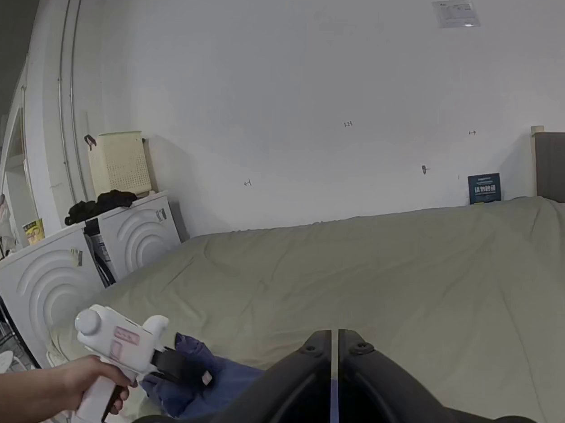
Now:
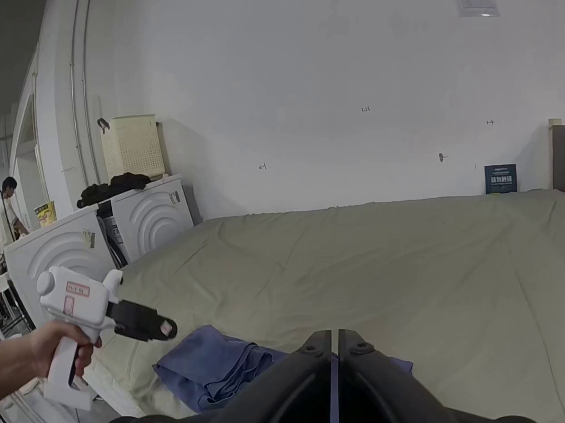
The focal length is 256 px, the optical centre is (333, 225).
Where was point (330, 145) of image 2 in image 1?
[313, 160]
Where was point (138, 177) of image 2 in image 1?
[124, 195]
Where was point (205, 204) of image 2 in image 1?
[192, 221]
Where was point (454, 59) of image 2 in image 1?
[435, 71]
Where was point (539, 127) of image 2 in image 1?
[522, 135]
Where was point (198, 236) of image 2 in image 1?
[184, 254]
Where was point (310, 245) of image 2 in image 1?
[294, 262]
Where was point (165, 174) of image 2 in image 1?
[152, 191]
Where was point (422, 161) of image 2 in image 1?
[405, 174]
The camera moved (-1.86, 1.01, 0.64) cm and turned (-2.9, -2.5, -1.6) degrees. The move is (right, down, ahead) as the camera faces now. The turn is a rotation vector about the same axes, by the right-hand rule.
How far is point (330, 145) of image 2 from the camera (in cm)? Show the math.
Same point in image 1: (313, 160)
Lens distortion: small
Corrected for the turn = (313, 160) rotated by (2.9, 2.5, 1.6) degrees = (326, 146)
Parallax in x = 326 − 330 = -4 px, too small to triangulate
Estimated depth ≈ 130.0 cm
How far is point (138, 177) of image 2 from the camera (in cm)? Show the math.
Same point in image 1: (124, 195)
Lens distortion: too large to triangulate
Estimated depth ≈ 121.0 cm
